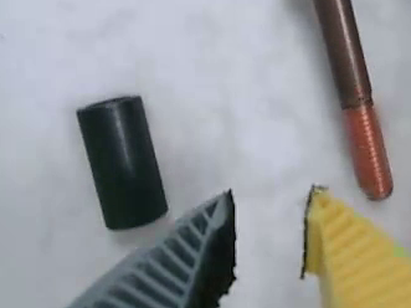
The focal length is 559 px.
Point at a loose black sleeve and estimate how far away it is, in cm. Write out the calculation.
Location: (123, 162)
Edge pixels: (107, 99), (139, 226)
Apparent span = √((139 − 107)² + (226 − 99)²) = 131 px
True span ≈ 3.6 cm
Distance from the camera = focal length × true span ÷ apparent span = 559 × 3.6 ÷ 131 = 15.4 cm
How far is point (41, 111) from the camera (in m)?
0.169
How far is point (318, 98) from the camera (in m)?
0.164
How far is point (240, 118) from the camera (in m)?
0.166
